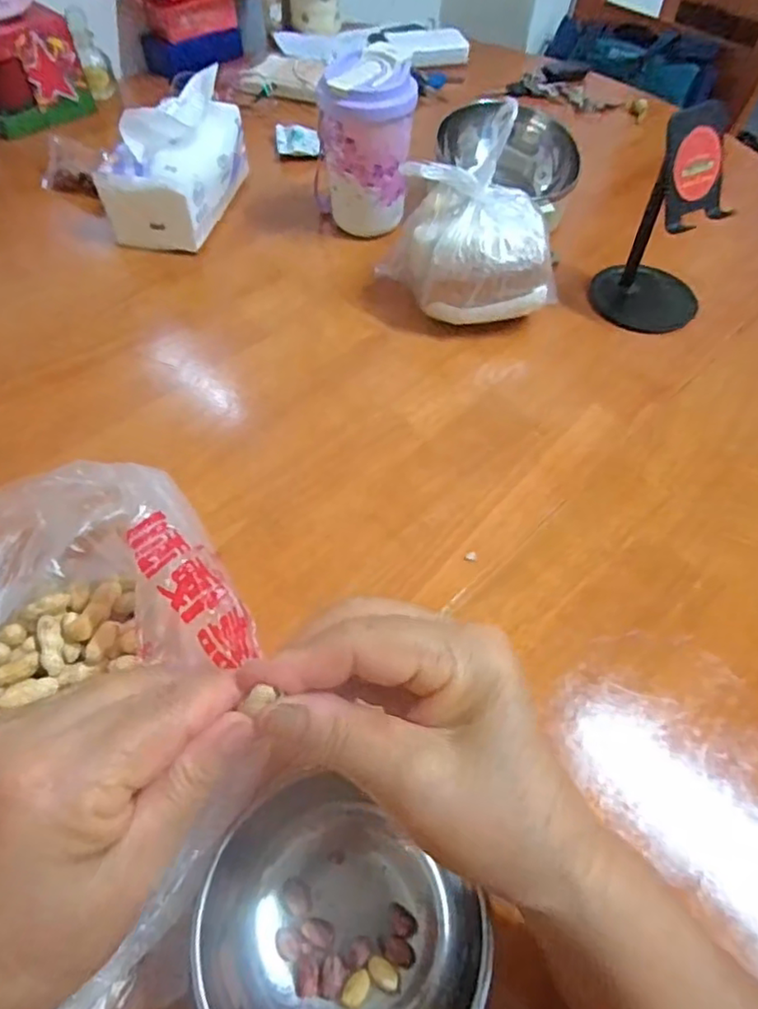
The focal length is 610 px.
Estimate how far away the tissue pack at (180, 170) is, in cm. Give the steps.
Endpoints: (197, 72), (197, 253)
Real size ≈ 18.2 cm
Apparent size = 253 - 72 = 181 px
Depth = focal length × real size / apparent size = 610 × 18.2 / 181 = 61.3 cm
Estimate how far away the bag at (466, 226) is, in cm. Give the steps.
Endpoints: (504, 100), (503, 321)
Real size ≈ 18.6 cm
Apparent size = √((504 - 503)² + (321 - 100)²) = 221 px
Depth = focal length × real size / apparent size = 610 × 18.6 / 221 = 51.3 cm
